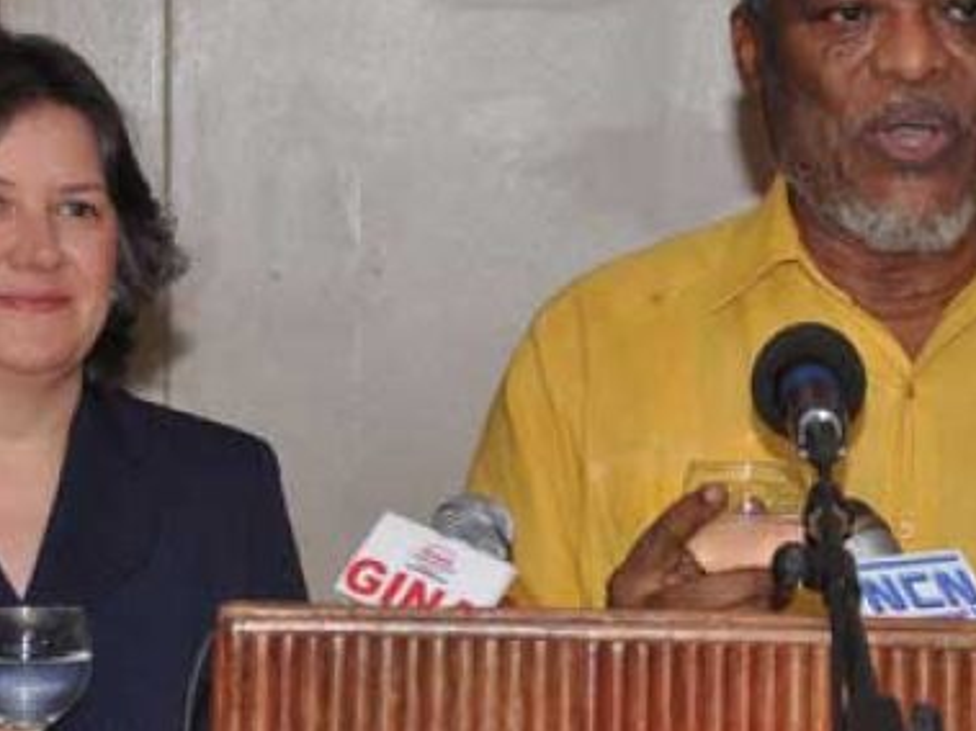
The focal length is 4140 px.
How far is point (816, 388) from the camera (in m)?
2.026
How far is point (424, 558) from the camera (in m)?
2.122
